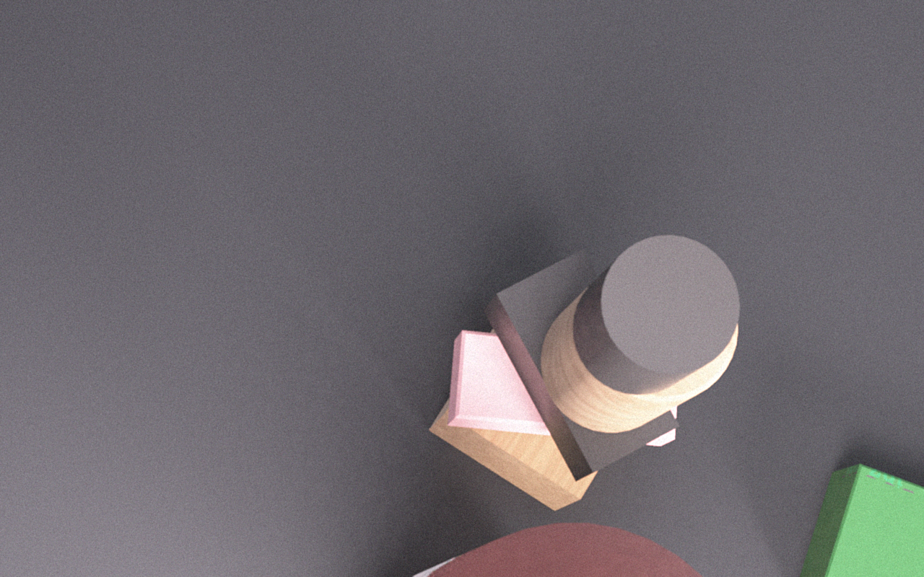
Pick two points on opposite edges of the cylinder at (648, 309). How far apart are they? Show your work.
Real span: about 3.4 cm
Opposite edges: (607, 268), (704, 365)
Span in pixels = sqrt((704 - 607)^2 + (365 - 268)^2) = 137 px
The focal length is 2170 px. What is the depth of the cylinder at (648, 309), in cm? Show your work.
Depth = focal length * real span / span in pixels = 2170 * 3.4 / 137 = 53.9 cm
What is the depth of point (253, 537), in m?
0.738
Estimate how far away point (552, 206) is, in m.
0.771
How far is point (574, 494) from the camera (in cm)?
70.1
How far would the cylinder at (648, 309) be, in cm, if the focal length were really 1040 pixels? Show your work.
Depth = focal length * real span / span in pixels = 1040 * 3.4 / 137 = 25.8 cm
